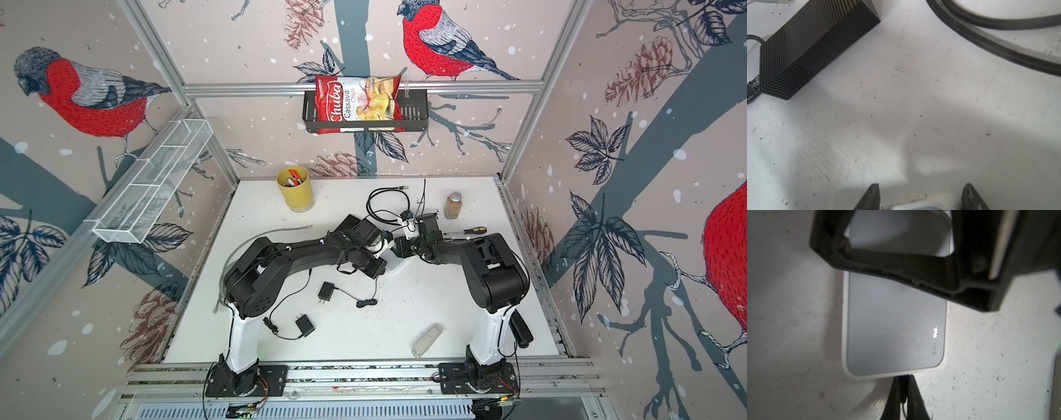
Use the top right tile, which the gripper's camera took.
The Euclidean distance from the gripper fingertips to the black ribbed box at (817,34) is 0.159 m.
